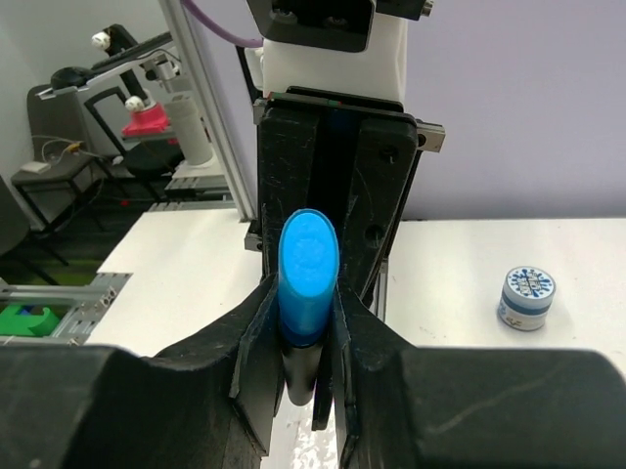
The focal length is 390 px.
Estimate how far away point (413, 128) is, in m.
0.145
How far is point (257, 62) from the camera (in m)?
0.441
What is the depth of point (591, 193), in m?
0.722
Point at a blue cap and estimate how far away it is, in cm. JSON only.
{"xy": [309, 246], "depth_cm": 9.7}
